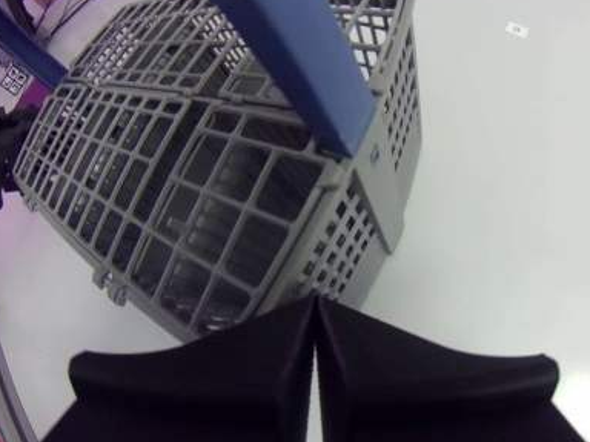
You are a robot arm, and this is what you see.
(1) How far apart are the spot at pixel (251, 106) and the spot at pixel (406, 407) in real space, point to point? Roughly is fine.
Solution: Roughly 11 centimetres.
(2) The spot at pixel (383, 300) — depth? Roughly is fine.
Solution: Roughly 19 centimetres.
(3) How far is the spot at pixel (243, 19) to the spot at pixel (91, 31)? Roughly is fine.
Solution: Roughly 73 centimetres.
(4) depth from camera for the spot at pixel (406, 407)
Roughly is fine.
Solution: Roughly 4 centimetres.
(5) The spot at pixel (91, 31) or the spot at pixel (251, 106): which one is nearer the camera?
Solution: The spot at pixel (251, 106).
(6) The spot at pixel (34, 186) — depth? Roughly is fine.
Solution: Roughly 16 centimetres.
(7) Depth ordering question: the spot at pixel (384, 293) in front of the spot at pixel (243, 19) relative to the camera?
Solution: No.
